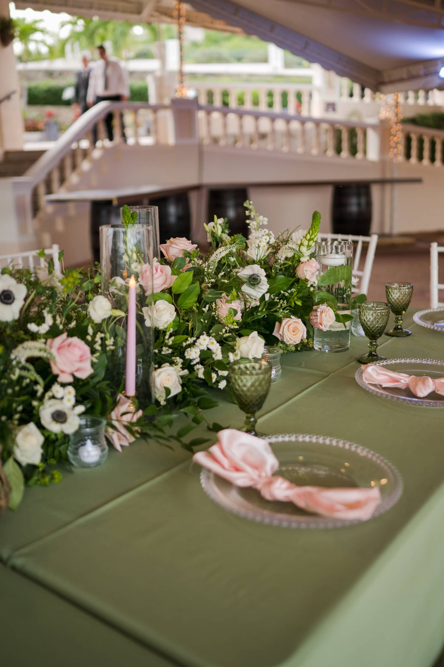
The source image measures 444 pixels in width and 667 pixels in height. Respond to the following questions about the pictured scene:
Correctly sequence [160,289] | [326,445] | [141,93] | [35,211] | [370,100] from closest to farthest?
[326,445], [160,289], [35,211], [370,100], [141,93]

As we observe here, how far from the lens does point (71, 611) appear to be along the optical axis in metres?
0.69

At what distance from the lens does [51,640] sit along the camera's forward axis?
0.65 meters

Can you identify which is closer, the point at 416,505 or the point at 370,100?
the point at 416,505

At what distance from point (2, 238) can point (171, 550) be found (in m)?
6.09

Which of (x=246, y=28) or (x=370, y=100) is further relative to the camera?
(x=370, y=100)

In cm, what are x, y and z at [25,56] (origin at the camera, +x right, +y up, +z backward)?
(-603, 850, -1897)

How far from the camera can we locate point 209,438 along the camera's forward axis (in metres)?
1.10

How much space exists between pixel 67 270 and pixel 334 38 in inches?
266

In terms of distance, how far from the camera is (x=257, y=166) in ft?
27.5

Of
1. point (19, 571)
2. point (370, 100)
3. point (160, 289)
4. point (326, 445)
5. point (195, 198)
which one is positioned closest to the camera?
point (19, 571)

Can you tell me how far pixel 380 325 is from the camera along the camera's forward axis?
1.49 metres

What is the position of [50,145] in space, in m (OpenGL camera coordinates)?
(-3.04, 3.33, -10.93)

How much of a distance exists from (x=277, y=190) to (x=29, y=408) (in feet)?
25.8

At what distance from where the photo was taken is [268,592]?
2.30 ft

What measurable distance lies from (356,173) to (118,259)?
317 inches

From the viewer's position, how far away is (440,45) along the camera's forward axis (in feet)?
20.5

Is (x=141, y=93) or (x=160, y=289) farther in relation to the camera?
(x=141, y=93)

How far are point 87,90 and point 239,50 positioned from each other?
17.5 metres

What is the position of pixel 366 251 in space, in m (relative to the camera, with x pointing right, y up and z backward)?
(1.83, 1.03, -7.83)

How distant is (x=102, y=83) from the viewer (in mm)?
7957

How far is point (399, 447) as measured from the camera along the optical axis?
107cm

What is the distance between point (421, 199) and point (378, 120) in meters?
1.26
